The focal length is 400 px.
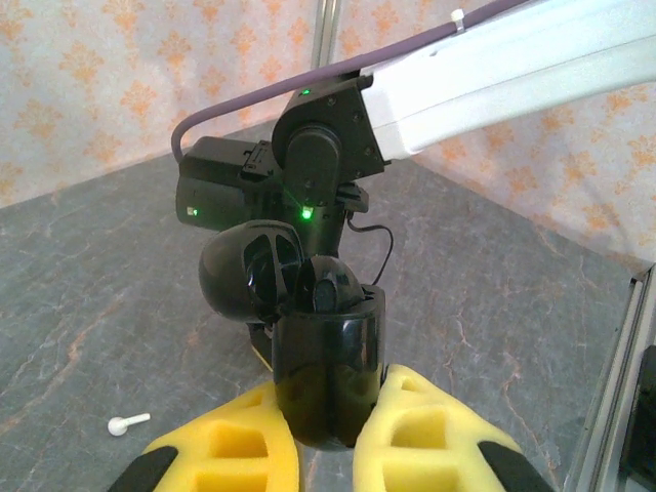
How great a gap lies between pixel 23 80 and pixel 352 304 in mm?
610

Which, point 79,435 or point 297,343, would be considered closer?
point 297,343

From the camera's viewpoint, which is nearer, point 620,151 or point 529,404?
point 529,404

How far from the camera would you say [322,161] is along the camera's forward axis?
9.54 inches

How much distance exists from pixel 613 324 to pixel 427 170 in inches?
15.71

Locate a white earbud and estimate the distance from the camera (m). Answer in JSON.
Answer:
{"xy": [127, 421], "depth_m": 0.345}

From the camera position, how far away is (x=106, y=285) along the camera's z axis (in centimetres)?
46.3

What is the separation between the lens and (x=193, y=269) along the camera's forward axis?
50.2cm

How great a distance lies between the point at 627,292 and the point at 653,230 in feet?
0.42

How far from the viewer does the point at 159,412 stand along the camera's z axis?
0.36m

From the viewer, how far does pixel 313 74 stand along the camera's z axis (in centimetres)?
26.5

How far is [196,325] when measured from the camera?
0.44 metres

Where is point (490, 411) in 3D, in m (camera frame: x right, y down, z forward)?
(0.172, 0.169, 0.410)

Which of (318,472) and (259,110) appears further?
(259,110)

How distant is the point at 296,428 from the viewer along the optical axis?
2.78 inches

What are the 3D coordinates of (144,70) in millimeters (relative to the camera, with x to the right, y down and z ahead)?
(-273, -270, 610)

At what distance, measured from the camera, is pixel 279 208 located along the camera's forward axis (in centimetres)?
30.3

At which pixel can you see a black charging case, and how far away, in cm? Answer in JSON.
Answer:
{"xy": [328, 370], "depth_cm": 6.6}

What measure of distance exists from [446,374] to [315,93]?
333 mm
